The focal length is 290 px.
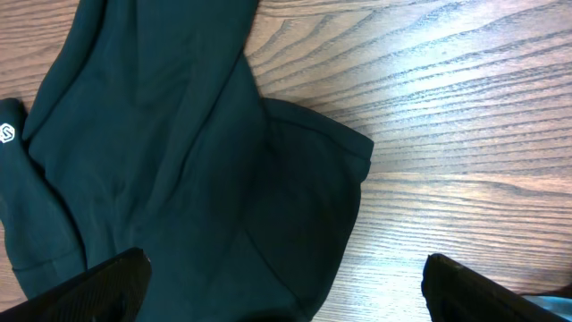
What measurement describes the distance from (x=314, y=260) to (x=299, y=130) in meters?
0.11

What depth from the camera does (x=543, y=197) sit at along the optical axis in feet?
0.68

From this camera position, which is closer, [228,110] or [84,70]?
[228,110]

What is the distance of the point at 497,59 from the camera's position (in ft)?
0.64

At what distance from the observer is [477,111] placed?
0.20 meters

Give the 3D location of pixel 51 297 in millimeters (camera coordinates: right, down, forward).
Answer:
(-50, 29, 61)

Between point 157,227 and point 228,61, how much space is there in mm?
161

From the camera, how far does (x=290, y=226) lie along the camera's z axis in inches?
9.75

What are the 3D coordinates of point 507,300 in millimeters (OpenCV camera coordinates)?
(49, 31, 63)

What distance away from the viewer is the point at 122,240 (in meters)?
0.28

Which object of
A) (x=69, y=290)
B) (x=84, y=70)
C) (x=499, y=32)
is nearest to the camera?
(x=69, y=290)

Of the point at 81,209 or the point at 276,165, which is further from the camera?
the point at 81,209

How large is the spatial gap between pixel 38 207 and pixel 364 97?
332mm

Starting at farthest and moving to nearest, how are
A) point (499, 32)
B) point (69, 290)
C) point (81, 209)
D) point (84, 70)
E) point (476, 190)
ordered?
1. point (81, 209)
2. point (84, 70)
3. point (476, 190)
4. point (499, 32)
5. point (69, 290)

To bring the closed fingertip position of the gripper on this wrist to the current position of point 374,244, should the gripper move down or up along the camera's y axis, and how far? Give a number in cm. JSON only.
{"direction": "down", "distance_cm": 3.5}

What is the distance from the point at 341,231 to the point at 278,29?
16.7cm

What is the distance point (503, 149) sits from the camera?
20.5 cm

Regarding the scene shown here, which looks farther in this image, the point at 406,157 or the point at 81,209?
the point at 81,209

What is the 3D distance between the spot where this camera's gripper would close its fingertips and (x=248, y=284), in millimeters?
197

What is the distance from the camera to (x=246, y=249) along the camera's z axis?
0.26m

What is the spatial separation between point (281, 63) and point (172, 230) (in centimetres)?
17.5

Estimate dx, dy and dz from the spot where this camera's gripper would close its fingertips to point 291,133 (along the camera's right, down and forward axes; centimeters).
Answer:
(0.5, -5.6, 13.2)

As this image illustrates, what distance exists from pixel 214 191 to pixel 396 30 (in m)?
0.18

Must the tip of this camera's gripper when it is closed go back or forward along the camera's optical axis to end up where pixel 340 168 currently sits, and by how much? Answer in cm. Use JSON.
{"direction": "forward", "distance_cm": 12.9}

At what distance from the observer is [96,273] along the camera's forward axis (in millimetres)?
73

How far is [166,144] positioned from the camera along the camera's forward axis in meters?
0.23

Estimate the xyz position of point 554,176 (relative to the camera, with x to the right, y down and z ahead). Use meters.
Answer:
(0.188, 0.010, 0.202)
